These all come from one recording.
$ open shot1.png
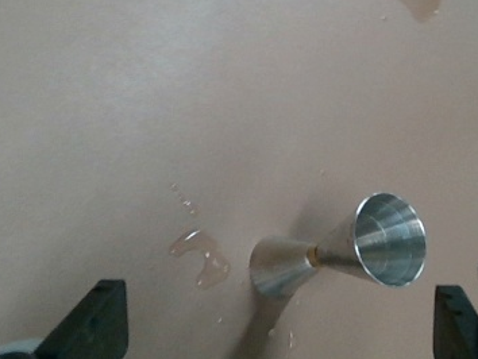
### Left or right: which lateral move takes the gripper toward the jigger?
right

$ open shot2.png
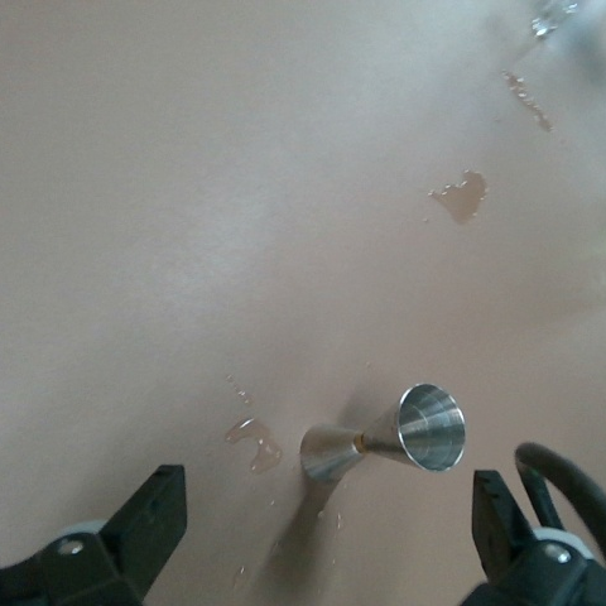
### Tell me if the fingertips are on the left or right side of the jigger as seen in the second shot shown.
left

